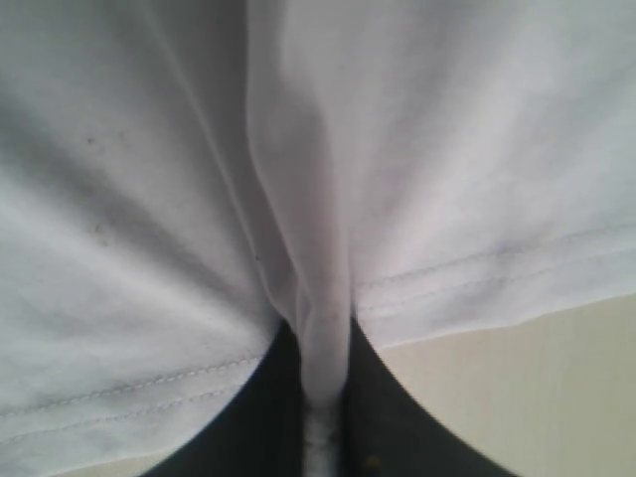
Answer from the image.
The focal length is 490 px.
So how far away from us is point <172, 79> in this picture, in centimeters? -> ~9.3 cm
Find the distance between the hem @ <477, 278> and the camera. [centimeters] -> ~13.1 cm
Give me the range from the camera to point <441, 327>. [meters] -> ~0.133 m
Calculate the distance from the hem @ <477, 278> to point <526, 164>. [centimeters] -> ~3.2 cm
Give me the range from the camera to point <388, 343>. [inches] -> ~5.2 in
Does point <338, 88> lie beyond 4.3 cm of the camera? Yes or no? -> Yes
